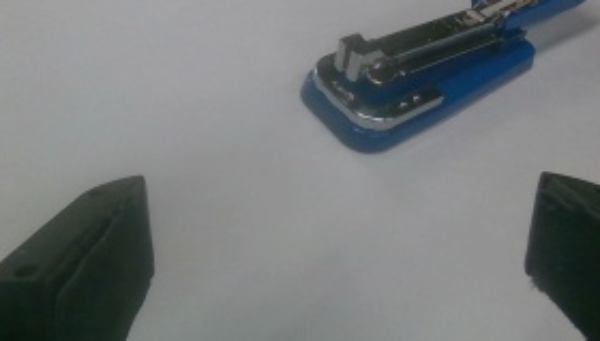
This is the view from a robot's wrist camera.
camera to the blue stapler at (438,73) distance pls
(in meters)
That's 0.231 meters.
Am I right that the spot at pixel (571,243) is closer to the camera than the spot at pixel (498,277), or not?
yes
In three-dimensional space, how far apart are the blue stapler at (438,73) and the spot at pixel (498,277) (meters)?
Straight line: 0.103 meters.
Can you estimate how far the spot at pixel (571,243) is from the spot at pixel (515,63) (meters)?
Best guess: 0.200 meters.
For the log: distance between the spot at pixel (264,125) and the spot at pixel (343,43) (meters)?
About 0.053 meters.
